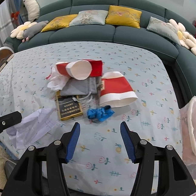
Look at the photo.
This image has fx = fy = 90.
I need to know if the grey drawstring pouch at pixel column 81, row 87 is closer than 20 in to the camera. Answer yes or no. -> Yes
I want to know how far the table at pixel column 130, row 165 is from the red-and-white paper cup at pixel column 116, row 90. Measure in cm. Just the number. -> 17.1
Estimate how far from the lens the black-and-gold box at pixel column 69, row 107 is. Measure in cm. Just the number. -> 21.3
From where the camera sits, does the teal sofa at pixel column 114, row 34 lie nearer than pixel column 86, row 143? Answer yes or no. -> No
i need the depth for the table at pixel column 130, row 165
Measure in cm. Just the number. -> 14.7
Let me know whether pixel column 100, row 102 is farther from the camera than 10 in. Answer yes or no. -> No
